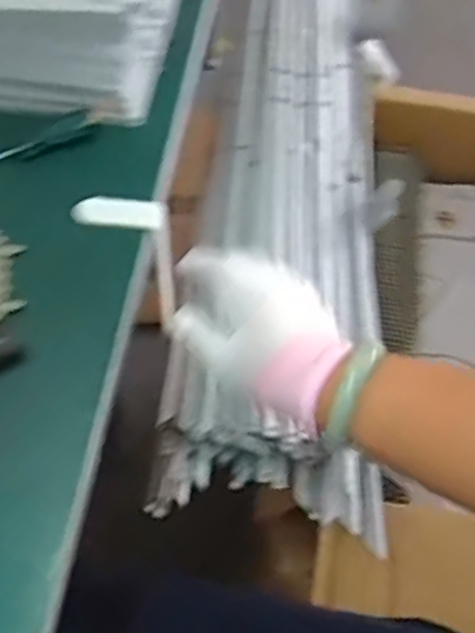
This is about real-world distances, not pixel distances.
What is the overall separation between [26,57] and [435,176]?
1.980ft

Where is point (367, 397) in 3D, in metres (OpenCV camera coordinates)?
(0.079, 0.048, 0.439)

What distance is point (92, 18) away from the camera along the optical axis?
557 mm

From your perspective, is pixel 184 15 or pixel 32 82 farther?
pixel 184 15

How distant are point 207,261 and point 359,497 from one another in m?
0.23

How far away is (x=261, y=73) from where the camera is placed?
2.776 ft

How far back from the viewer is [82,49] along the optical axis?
0.58 meters

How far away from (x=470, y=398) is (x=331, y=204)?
1.193ft

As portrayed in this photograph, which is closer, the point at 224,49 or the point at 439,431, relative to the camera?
the point at 439,431

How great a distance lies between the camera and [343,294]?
68.8 centimetres

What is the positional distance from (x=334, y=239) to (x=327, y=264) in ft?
0.11

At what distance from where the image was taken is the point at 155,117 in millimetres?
628

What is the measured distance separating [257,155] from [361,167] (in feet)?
0.41

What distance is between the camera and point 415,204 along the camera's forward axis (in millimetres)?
993

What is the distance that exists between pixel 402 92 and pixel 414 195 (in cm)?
17.8

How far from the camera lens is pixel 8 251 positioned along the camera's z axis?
1.745 feet

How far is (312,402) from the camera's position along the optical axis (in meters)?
0.45

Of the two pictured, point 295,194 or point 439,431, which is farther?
point 295,194

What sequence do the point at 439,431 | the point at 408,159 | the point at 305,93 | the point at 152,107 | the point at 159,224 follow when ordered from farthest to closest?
the point at 408,159, the point at 305,93, the point at 152,107, the point at 159,224, the point at 439,431

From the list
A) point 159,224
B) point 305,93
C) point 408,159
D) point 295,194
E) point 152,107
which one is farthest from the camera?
point 408,159

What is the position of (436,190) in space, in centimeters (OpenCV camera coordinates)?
(27.5, -17.5, 99.9)

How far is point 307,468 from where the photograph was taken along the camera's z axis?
1.976 feet

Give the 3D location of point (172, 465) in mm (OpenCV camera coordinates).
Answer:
(-53, 124, 616)
